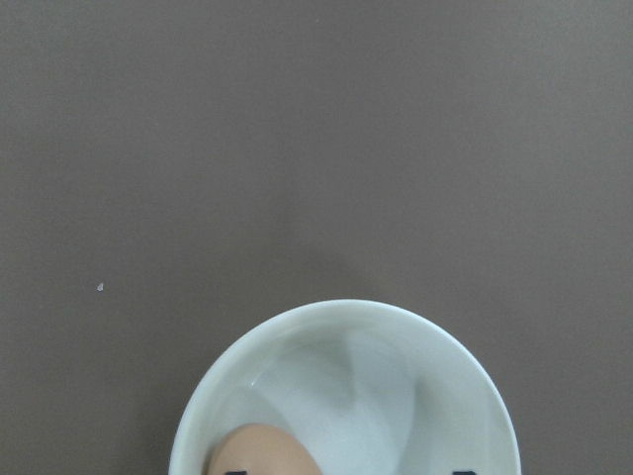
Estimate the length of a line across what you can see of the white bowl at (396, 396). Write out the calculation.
Actual span ≈ 10.3 cm
Edges: (197, 387), (496, 387)
Span in the image = 496 - 197 = 299 px
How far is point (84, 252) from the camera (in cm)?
20.1
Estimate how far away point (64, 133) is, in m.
0.208
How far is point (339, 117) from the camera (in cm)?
22.2
